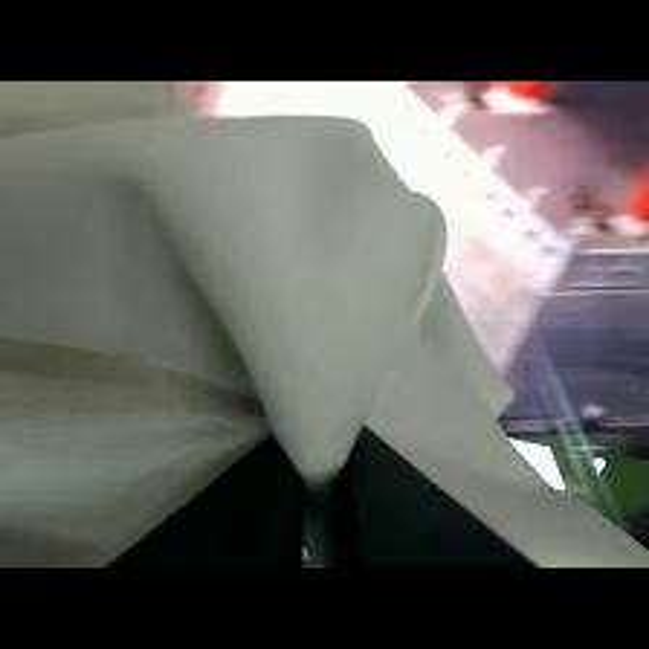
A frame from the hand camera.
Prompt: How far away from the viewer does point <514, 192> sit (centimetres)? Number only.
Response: 22.9

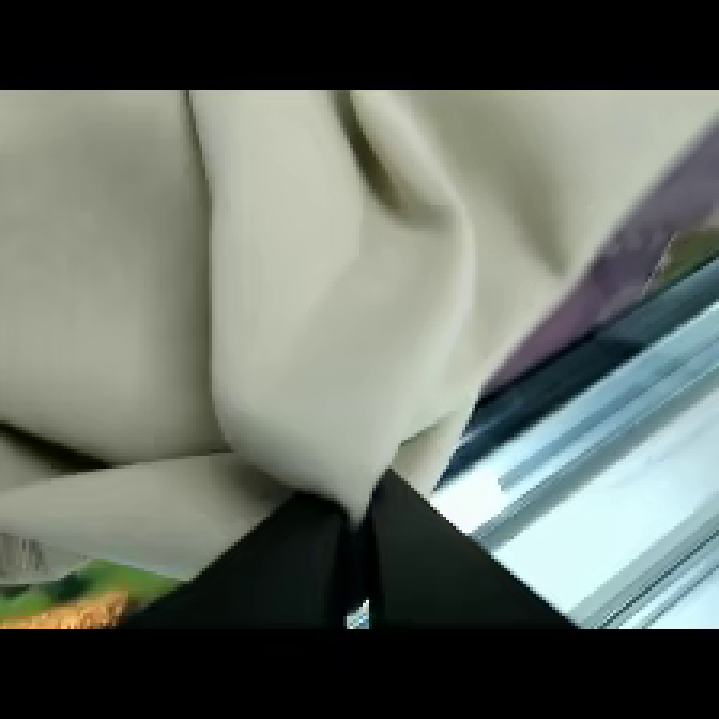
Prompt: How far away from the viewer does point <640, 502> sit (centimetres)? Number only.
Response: 44.0

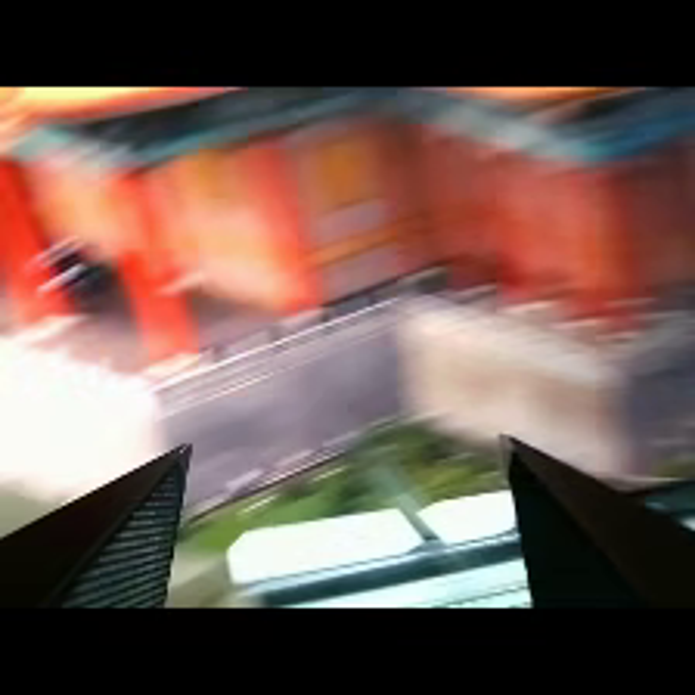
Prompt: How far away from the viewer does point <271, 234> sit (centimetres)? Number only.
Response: 38.7

